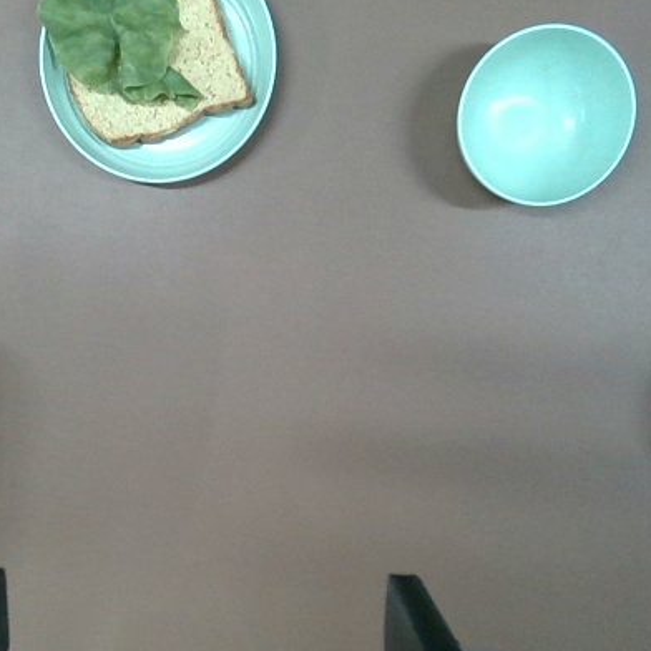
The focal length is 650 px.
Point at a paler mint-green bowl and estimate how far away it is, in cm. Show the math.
Location: (548, 100)
Edges: (546, 25), (546, 205)
Span in the image = 205 − 25 = 180 px
Physical span ≈ 13.5 cm
Depth = focal length × physical span / span in the image = 650 × 13.5 / 180 = 48.8 cm
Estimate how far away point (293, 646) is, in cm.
64.8
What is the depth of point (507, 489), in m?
0.605
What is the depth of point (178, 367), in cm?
60.4
